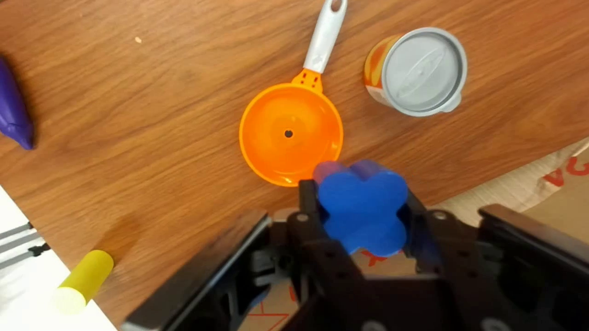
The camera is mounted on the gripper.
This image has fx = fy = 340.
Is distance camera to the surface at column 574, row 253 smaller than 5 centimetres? no
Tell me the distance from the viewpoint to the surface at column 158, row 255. 34.9 centimetres
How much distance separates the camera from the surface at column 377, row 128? 32.3 centimetres
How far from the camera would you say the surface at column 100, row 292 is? 35.8 centimetres
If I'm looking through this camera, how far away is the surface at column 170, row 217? 33.8 centimetres
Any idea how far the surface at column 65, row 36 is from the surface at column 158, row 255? 21.8 centimetres
